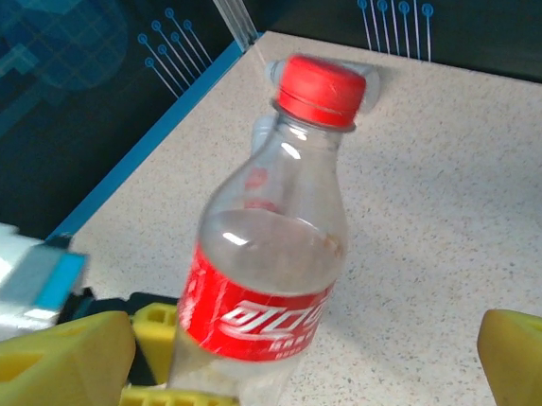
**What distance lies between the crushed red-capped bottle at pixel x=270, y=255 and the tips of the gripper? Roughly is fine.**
Something like 5 centimetres.

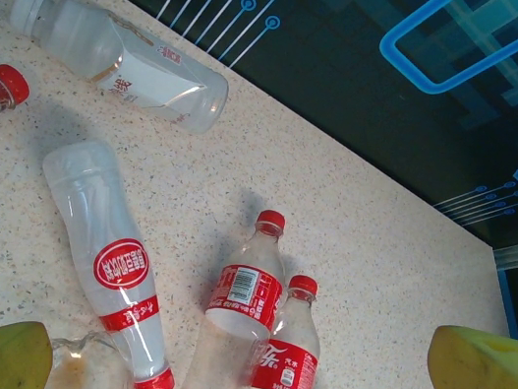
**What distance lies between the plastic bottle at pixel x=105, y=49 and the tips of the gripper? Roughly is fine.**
Something like 31 centimetres.

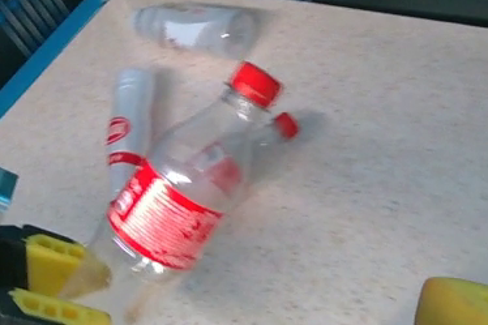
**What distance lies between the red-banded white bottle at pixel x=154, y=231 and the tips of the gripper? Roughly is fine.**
Something like 21 centimetres.

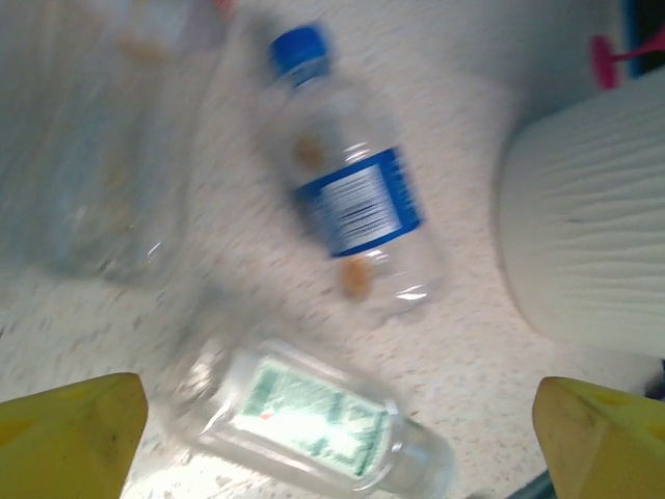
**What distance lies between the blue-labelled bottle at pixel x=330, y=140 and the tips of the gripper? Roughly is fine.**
Something like 13 centimetres.

